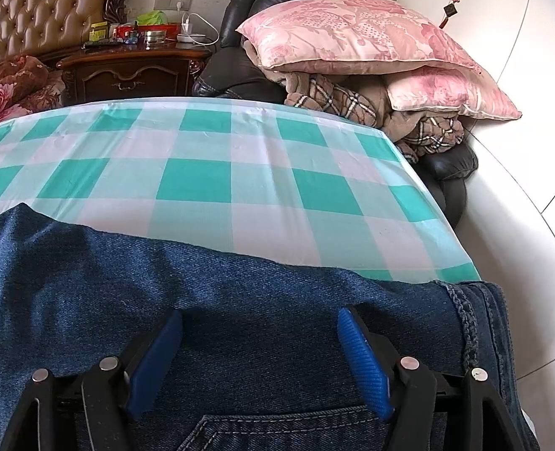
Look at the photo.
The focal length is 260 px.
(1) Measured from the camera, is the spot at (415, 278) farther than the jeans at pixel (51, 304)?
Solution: Yes.
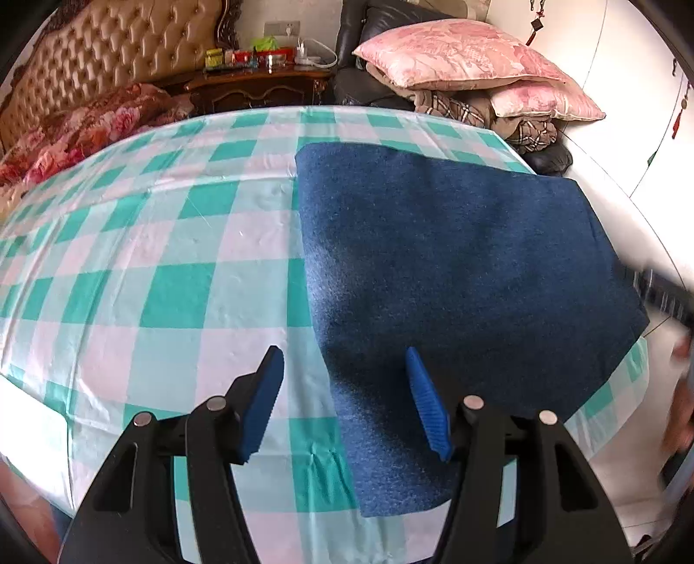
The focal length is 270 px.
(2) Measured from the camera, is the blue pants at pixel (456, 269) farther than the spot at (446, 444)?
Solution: Yes.
